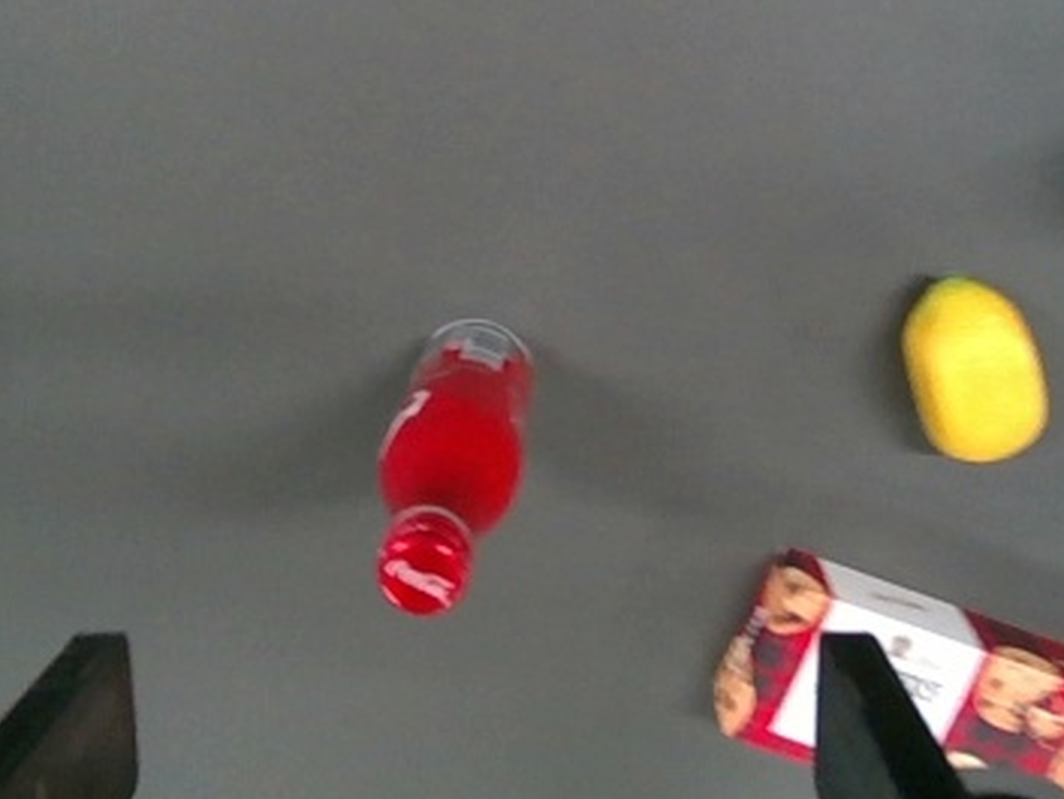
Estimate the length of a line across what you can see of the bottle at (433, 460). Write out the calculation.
Physical size ~ 5.0 cm
Endpoints: (387, 440), (514, 495)
Apparent size = sqrt((514 - 387)**2 + (495 - 440)**2) = 138 px
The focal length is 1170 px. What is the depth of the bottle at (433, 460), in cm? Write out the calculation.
Depth = focal length * physical size / apparent size = 1170 * 5.0 / 138 = 42.4 cm
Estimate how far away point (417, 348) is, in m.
0.533
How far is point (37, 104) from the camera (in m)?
0.509
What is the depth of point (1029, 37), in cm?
49.8
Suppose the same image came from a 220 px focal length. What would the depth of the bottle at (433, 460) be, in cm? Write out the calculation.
Depth = focal length * physical size / apparent size = 220 * 5.0 / 138 = 8.0 cm
